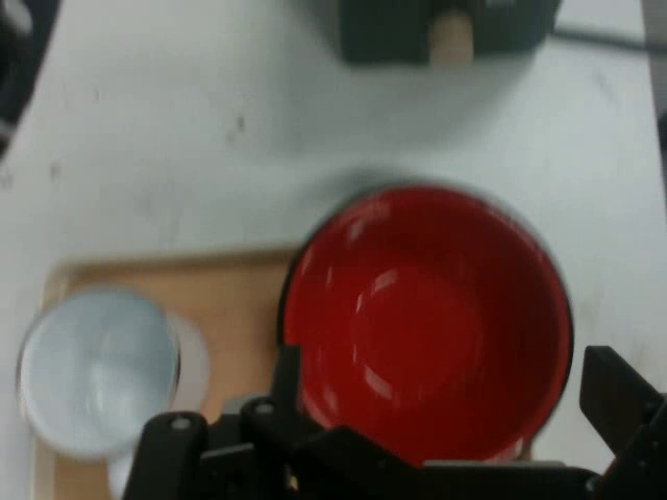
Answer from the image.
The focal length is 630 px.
Q1. Camera-to-point [57, 145] range (m)? Just the number.
A1. 0.449

Q2. What's the distance from my viewpoint to the red bowl at [427, 318] (m)? Just the number.
A2. 0.337

Q3. Estimate how far from the lens point [279, 277] is. I need it in m. Just the number.
A3. 0.413

Q4. What's the front-to-back distance from point [398, 438] to point [544, 101], relative to the camera (m)? Just the number.
A4. 0.109

Q5. Judging from the image, how far is the red bowl at [427, 318] from point [398, 438] (m)? Just the number.
A5. 0.064

Q6. how far between point [216, 79] and point [544, 101]
I need it in m. Just the number.
A6. 0.226

Q7. Please report the distance between the lens and point [216, 79]. I need it in m. Just the number.
A7. 0.448

Q8. Now find how far point [57, 145] is from point [79, 305]. I need it in m. Just the number.
A8. 0.169

